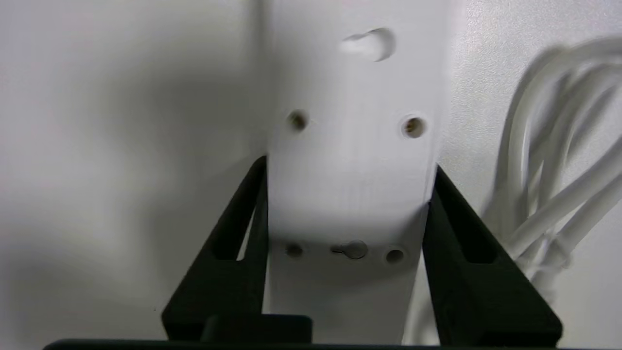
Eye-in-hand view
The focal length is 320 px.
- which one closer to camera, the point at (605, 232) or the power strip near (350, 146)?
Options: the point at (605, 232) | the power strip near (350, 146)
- the power strip near (350, 146)
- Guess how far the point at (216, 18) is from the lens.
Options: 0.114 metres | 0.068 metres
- 0.114 metres
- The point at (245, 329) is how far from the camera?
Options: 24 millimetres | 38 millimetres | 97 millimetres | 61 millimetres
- 61 millimetres
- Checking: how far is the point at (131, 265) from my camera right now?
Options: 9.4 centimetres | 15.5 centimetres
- 15.5 centimetres
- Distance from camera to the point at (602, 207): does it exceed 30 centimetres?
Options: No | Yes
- No
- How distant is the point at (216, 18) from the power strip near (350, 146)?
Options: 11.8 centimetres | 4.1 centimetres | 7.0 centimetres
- 7.0 centimetres
